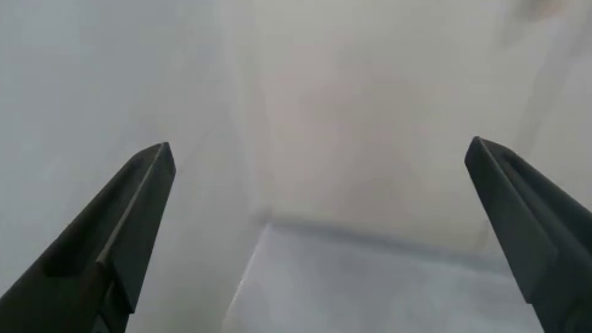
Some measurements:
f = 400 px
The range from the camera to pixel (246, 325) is 28.0 inches.
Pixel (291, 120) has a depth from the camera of 23.9 inches.
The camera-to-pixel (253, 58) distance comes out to 21.8 inches.
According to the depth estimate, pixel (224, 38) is 20.5 inches from the camera.
